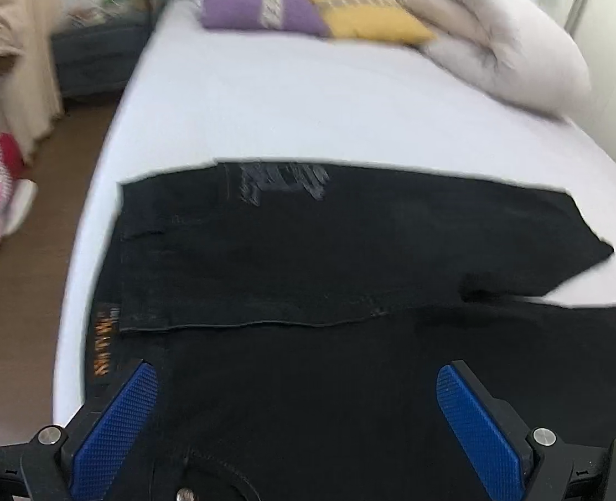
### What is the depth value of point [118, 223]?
roughly 310mm

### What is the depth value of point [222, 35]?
roughly 898mm

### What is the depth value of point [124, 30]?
roughly 1235mm

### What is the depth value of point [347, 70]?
roughly 823mm

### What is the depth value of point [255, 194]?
roughly 350mm

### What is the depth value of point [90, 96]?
roughly 1501mm

